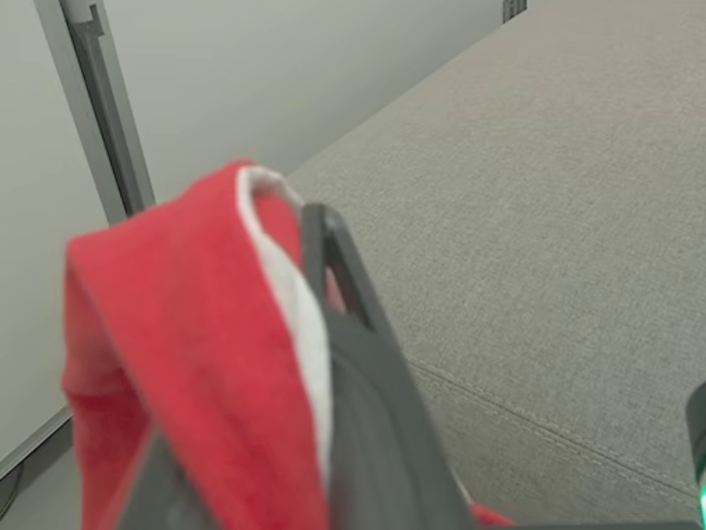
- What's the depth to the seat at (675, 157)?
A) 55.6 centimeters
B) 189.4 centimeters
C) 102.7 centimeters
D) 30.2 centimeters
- A) 55.6 centimeters
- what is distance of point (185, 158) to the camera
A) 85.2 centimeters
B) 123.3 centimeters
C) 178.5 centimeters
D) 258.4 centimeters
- A) 85.2 centimeters
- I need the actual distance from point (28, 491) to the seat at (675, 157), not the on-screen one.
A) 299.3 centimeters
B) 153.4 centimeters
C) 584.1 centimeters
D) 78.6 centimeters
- D) 78.6 centimeters
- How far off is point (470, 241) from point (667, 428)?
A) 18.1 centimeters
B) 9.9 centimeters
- A) 18.1 centimeters
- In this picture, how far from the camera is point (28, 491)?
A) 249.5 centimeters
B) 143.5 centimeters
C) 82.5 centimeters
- C) 82.5 centimeters
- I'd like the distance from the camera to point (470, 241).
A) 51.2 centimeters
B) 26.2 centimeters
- A) 51.2 centimeters
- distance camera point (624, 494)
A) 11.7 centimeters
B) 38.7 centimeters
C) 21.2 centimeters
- B) 38.7 centimeters
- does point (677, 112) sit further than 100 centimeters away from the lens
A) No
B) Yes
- A) No
